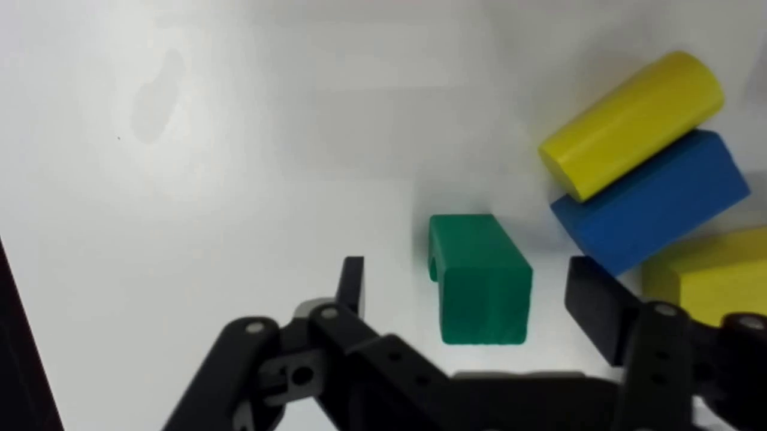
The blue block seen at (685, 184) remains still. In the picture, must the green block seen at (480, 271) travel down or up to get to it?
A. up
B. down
A.
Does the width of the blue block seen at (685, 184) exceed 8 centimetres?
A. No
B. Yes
A.
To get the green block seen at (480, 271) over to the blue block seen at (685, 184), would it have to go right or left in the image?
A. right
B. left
A.
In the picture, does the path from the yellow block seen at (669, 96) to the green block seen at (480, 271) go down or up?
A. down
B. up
A.
